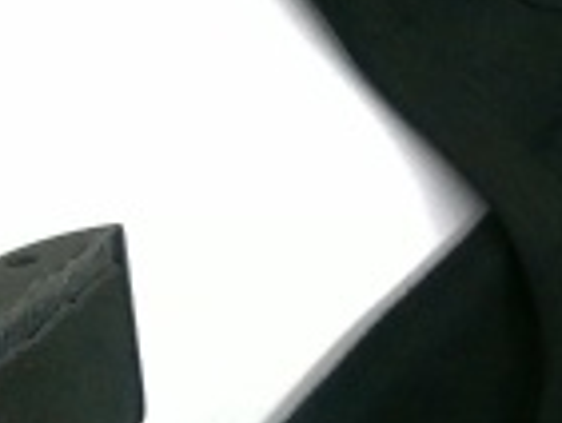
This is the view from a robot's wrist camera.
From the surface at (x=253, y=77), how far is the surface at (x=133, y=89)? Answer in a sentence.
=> Going straight from the surface at (x=253, y=77) to the surface at (x=133, y=89) covers 28 mm.
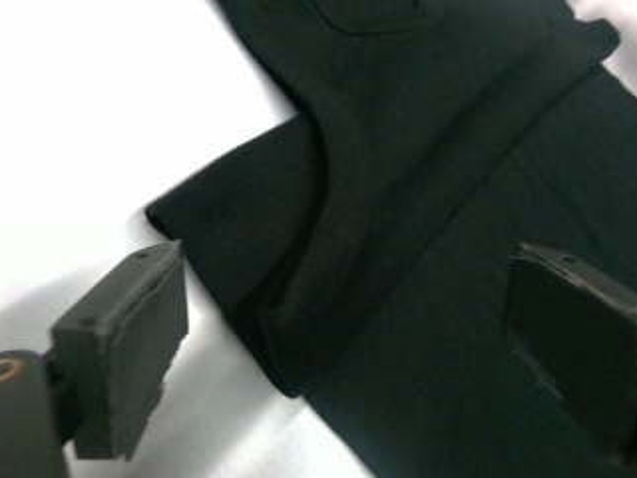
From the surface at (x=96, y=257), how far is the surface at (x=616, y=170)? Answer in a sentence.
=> Going straight from the surface at (x=96, y=257) to the surface at (x=616, y=170) covers 301 mm.
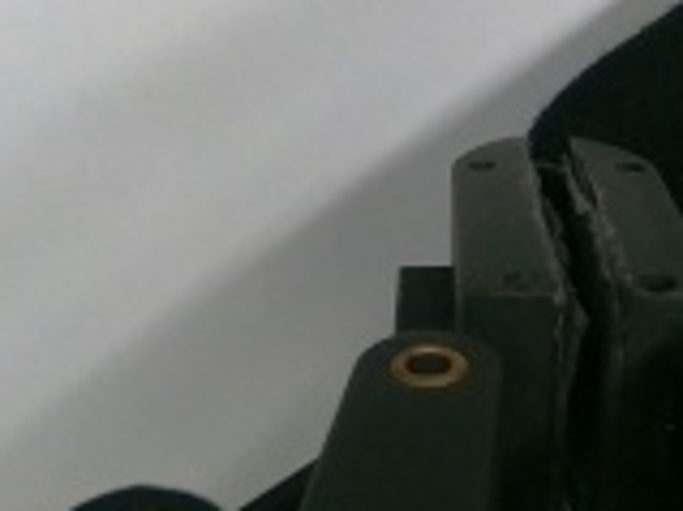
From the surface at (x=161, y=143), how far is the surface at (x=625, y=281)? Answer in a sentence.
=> Going straight from the surface at (x=161, y=143) to the surface at (x=625, y=281) covers 115 mm.
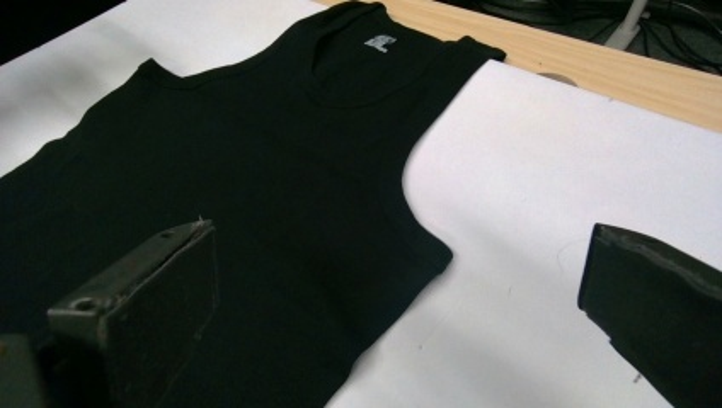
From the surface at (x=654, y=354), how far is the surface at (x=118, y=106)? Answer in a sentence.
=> Going straight from the surface at (x=654, y=354) to the surface at (x=118, y=106) covers 437 mm.
